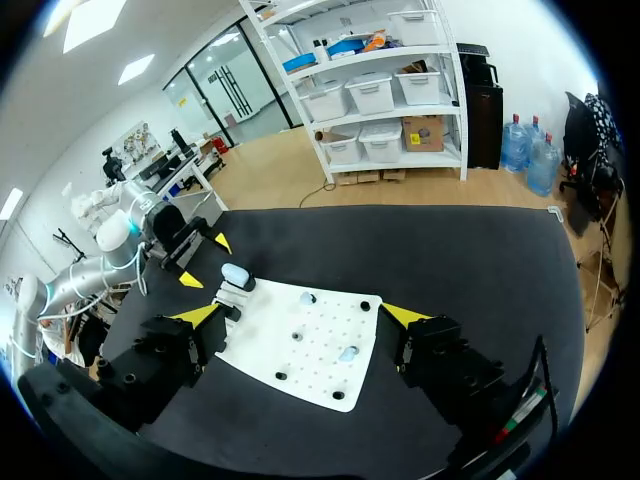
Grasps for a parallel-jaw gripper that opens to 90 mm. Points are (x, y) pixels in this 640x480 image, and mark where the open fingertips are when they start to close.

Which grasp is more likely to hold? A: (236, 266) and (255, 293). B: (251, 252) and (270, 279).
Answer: A

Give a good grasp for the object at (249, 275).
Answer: [[237, 302], [247, 262]]

